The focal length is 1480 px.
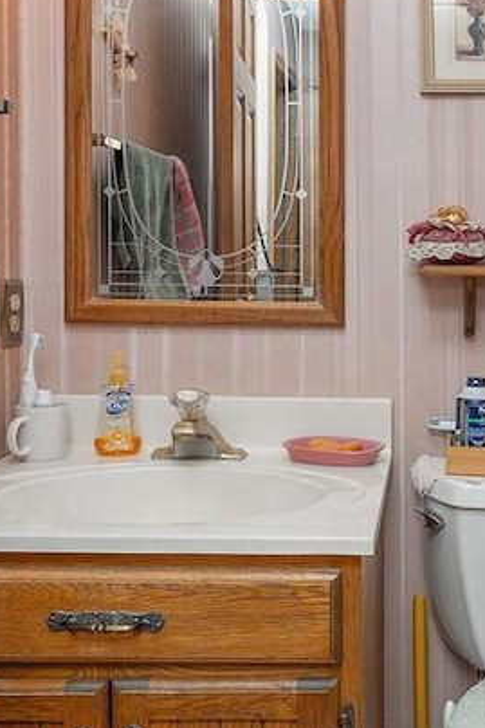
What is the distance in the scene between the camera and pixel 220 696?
1850 millimetres

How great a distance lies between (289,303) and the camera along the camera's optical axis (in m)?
2.67

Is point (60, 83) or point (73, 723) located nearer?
point (73, 723)

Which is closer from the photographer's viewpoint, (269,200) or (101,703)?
(101,703)

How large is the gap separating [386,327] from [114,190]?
0.54m

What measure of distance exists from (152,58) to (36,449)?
719 millimetres

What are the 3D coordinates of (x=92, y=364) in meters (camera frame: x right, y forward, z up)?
(-0.27, 2.69, 0.00)

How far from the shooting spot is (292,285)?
2668 millimetres

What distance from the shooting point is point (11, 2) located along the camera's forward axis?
266 centimetres

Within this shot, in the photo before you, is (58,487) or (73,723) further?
(58,487)

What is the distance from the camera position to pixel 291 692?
1.85m

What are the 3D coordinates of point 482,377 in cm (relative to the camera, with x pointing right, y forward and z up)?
(41, 257, -2)

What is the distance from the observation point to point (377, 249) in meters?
2.68

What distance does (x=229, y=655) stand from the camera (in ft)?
6.08

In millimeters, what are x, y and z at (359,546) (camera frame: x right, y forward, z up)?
(146, 1839, -228)

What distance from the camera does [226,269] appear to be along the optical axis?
2669mm

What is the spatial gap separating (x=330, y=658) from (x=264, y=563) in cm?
15

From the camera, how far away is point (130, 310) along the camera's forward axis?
8.76 ft

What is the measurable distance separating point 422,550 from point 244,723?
0.82m

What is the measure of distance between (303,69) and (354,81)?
94 mm

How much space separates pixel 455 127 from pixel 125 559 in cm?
116
